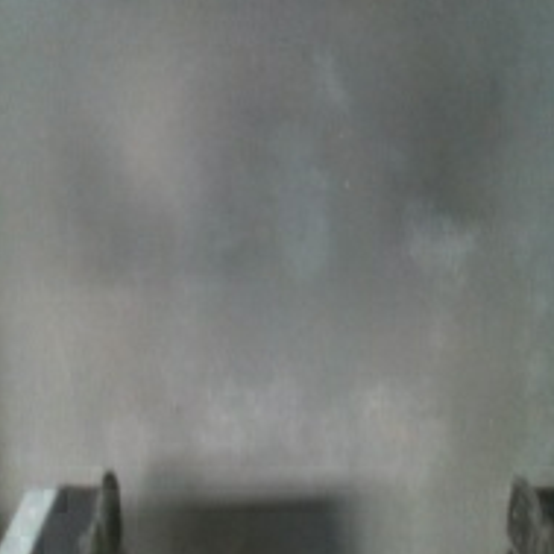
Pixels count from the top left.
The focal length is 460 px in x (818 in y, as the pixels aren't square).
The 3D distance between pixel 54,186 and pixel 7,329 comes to 1 in.
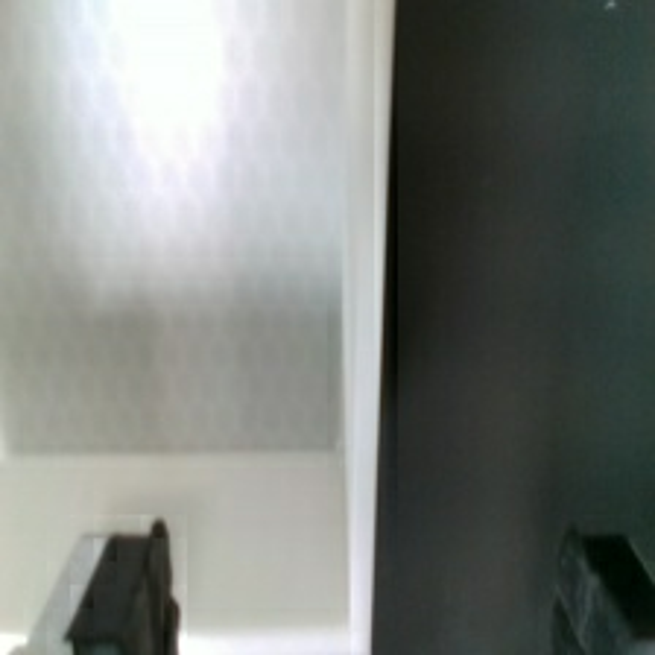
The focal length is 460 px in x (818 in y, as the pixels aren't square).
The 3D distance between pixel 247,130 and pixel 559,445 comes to 4 in.
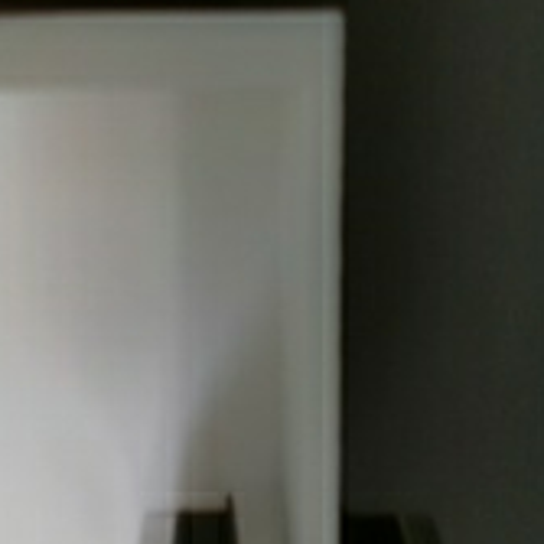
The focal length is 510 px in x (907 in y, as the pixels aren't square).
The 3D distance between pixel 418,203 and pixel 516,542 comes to 3 in.
